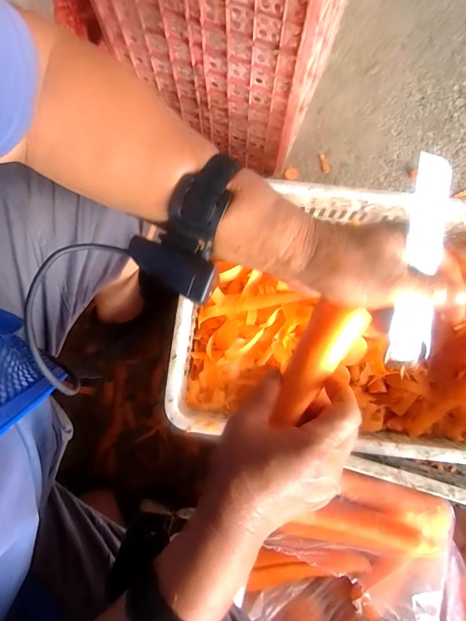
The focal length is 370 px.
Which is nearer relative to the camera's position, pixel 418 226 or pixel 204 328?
pixel 418 226

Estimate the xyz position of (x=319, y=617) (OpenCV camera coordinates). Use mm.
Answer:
(111, 392, 475)

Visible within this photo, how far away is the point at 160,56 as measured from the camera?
0.59 metres

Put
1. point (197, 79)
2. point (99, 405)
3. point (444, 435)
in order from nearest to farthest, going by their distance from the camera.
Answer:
1. point (444, 435)
2. point (197, 79)
3. point (99, 405)

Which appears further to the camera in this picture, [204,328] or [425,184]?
[204,328]

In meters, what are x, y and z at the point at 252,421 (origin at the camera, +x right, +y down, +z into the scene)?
(0.015, 0.083, 0.277)

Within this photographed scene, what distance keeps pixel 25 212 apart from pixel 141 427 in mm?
505

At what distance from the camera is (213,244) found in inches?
10.91

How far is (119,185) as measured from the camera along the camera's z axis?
263 millimetres

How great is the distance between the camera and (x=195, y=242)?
272 mm

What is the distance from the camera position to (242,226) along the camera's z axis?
259 millimetres

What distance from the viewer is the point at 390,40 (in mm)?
903

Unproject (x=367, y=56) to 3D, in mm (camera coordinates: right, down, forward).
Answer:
(333, -631, 900)

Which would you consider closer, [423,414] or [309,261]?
[309,261]

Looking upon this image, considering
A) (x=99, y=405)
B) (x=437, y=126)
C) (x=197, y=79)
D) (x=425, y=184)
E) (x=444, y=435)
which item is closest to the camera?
(x=425, y=184)

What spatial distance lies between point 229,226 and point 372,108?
0.80 m

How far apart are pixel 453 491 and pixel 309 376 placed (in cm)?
28.6

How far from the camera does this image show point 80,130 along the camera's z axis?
240 mm

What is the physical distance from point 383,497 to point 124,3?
0.75 m

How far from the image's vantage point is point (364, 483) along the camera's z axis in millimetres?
442

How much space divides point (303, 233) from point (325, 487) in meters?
0.18

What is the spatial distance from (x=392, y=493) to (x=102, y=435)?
1.717ft

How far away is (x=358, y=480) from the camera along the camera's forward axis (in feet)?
1.45
